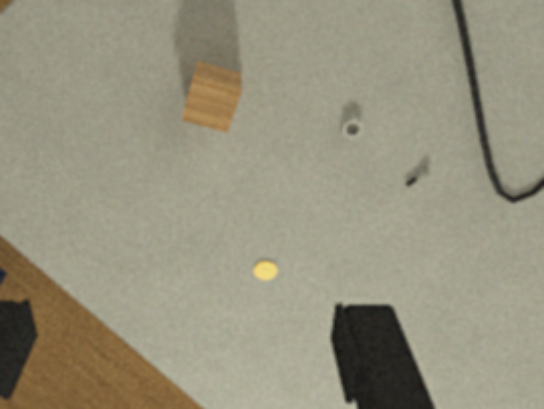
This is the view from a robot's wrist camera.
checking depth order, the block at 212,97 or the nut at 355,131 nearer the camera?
the block
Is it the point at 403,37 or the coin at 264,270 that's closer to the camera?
the point at 403,37
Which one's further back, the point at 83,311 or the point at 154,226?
the point at 83,311
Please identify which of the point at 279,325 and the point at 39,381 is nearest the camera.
the point at 279,325
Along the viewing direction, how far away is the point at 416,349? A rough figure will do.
22 inches
